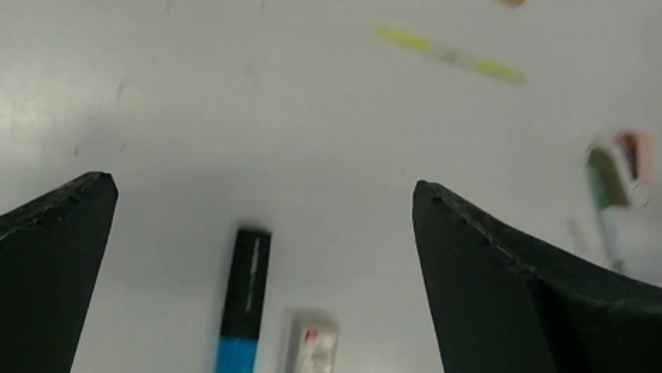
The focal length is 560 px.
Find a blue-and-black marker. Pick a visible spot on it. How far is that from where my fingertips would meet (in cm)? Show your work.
Where the fingertips would meet: pixel (259, 188), depth ≈ 14.9 cm
Blue-and-black marker: pixel (240, 332), depth ≈ 36.4 cm
Forward = object depth − fingertip depth = 36.4 − 14.9 = 21.5 cm
Right of the fingertips ≈ -2.1 cm
Down from the fingertips ≈ 11.9 cm
Straight-line distance = √(forward² + right² + down²) = √(21.5² + (-2.1)² + 11.9²) = 24.7 cm
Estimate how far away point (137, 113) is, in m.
0.36
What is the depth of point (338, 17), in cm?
40.9
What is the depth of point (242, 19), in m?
0.39
